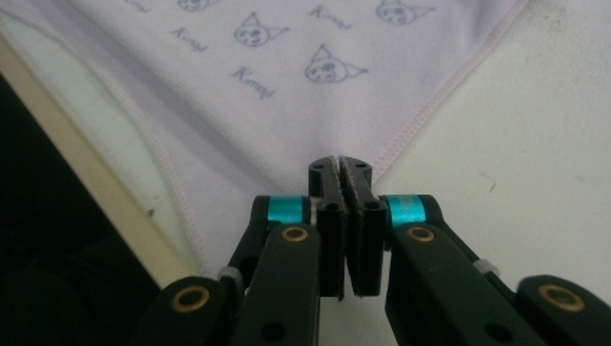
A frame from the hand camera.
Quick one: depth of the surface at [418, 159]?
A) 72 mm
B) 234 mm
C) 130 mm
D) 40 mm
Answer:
C
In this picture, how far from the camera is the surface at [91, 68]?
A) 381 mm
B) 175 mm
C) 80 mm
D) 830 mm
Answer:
B
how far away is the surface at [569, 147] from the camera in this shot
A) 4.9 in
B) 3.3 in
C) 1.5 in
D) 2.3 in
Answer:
A
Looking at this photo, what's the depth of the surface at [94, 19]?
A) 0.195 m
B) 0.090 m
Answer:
A
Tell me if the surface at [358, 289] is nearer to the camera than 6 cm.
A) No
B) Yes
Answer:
A
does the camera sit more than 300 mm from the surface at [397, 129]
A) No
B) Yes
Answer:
A
